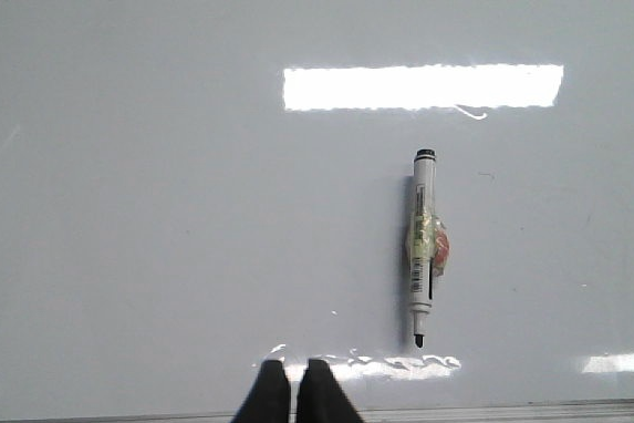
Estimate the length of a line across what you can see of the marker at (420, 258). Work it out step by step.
Real size ≈ 13.6 cm
Opposite edges: (419, 347), (422, 150)
Apparent size = √((422 − 419)² + (347 − 150)²) = 197 px
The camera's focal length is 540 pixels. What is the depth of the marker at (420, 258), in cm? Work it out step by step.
Distance from the camera = focal length × real size / apparent size = 540 × 13.6 / 197 = 37.3 cm
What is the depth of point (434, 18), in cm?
45.2
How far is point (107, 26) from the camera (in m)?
0.431
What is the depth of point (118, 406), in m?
0.338
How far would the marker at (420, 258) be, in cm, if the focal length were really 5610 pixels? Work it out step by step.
Distance from the camera = focal length × real size / apparent size = 5610 × 13.6 / 197 = 387.3 cm
